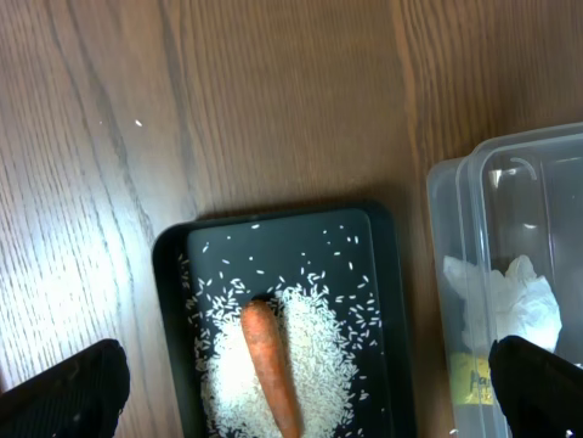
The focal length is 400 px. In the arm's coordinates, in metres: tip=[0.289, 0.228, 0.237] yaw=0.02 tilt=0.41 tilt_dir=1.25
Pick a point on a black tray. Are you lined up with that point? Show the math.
Black tray: pixel (288, 235)
Where the gripper would land: (264, 237)
Gap right in the picture ≈ 0.020 m
Gap up in the picture ≈ 0.003 m
Picture right, in the arm's axes = (cos(yaw), sin(yaw)) = (cos(0.02), sin(0.02)) = (1.000, 0.020)
Picture up, in the arm's axes = (-sin(yaw), cos(yaw)) = (-0.020, 1.000)
Move = gap right × picture right + gap up × picture up = 0.020 × (1.000, 0.020) + 0.003 × (-0.020, 1.000) = (0.020, 0.003) m
Goal = tip + move = (0.289, 0.228) + (0.020, 0.003) = (0.309, 0.231) m
Distance to move = √(0.020² + 0.003²) = 0.02022 m
Lined up (within 0.02 m)? 0.02022 ≥ 0.02, so no
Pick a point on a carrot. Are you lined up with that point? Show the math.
Carrot: pixel (259, 321)
Where the gripper would land: (264, 237)
Gap right in the picture ≈ -0.005 m
Gap up in the picture ≈ -0.065 m
Picture right, in the arm's axes = (cos(yaw), sin(yaw)) = (cos(0.02), sin(0.02)) = (1.000, 0.020)
Picture up, in the arm's axes = (-sin(yaw), cos(yaw)) = (-0.020, 1.000)
Move = gap right × picture right + gap up × picture up = -0.005 × (1.000, 0.020) + (-0.065) × (-0.020, 1.000) = (-0.004, -0.065) m
Goal = tip + move = (0.289, 0.228) + (-0.004, -0.065) = (0.285, 0.163) m
Distance to move = √((-0.004)² + (-0.065)²) = 0.065 m
Lined up (within 0.02 m)? 0.065 ≥ 0.02, so no
